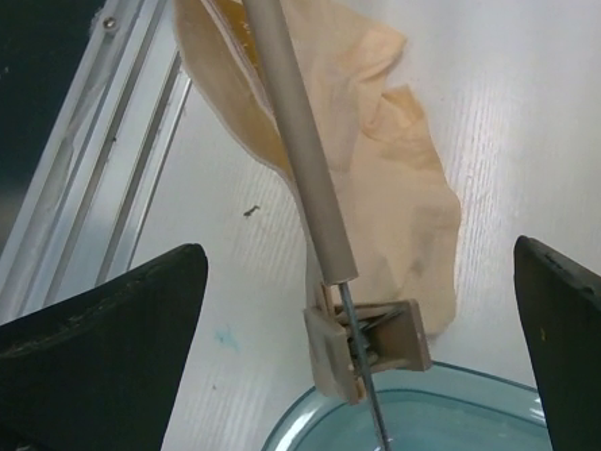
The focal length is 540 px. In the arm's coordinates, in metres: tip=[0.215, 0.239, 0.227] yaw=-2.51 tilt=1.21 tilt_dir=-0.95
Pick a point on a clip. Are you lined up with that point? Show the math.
Clip: pixel (381, 340)
Going straight down, the gripper lands at: (358, 253)
Error right in the picture ≈ 0.006 m
Error up in the picture ≈ -0.023 m
Picture right, in the arm's axes = (cos(yaw), sin(yaw)) = (cos(-2.51), sin(-2.51)) = (-0.807, -0.590)
Picture up, in the arm's axes = (-sin(yaw), cos(yaw)) = (0.590, -0.807)
Move = error right · picture right + error up · picture up = 0.006 · (-0.807, -0.590) + (-0.023) · (0.590, -0.807) = (-0.018, 0.015) m
Goal = tip + move = (0.215, 0.239) + (-0.018, 0.015) = (0.197, 0.254) m
Distance to move = √((-0.018)² + 0.015²) = 0.023 m
Lined up (within 0.02 m)? 0.023 ≥ 0.02, so no
